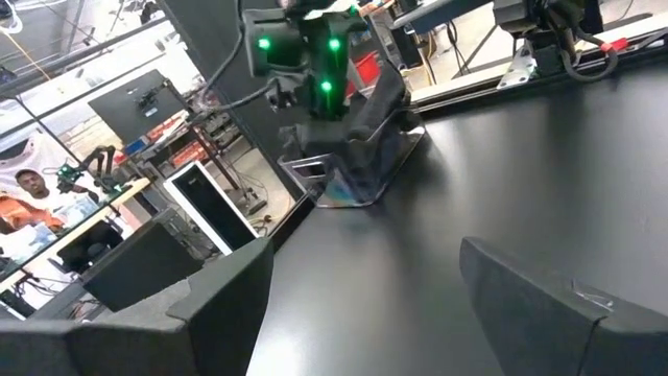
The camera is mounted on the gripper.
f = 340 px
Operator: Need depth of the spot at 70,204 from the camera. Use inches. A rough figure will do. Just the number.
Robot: 101
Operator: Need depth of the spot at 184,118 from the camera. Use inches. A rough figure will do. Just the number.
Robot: 123
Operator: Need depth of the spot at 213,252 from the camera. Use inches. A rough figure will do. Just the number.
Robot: 119
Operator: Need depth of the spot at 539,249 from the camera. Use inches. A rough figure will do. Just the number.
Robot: 12
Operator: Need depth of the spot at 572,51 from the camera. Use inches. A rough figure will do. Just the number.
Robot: 20
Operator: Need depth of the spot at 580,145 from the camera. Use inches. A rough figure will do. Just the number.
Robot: 15
